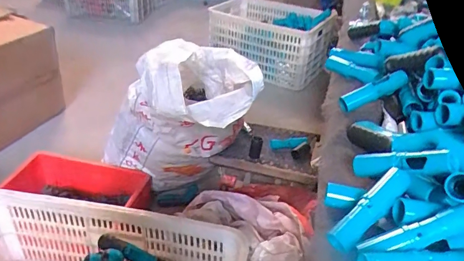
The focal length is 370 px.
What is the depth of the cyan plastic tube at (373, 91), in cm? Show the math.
Opposite edges: (339, 106), (407, 77)
True span ≈ 13.0 cm
Apparent span = √((407 − 339)² + (106 − 77)²) = 74 px
Depth = focal length × true span / apparent span = 370 × 13.0 / 74 = 65.0 cm
